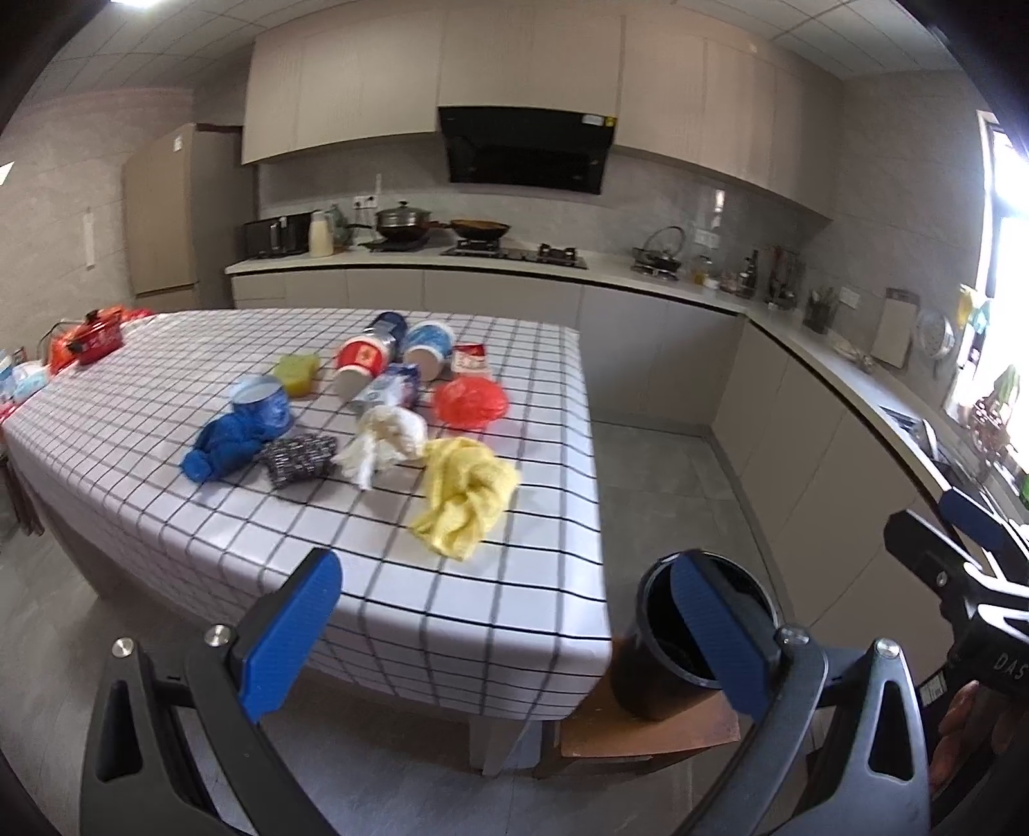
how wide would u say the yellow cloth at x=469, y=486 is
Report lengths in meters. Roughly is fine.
0.07 m.
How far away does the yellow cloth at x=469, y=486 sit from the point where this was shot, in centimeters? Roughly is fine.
32 cm.
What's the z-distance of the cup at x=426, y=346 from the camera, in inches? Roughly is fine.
20 in.
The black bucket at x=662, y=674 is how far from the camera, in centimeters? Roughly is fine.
42 cm.
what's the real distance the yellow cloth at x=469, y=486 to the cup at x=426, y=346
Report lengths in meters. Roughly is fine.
0.26 m.
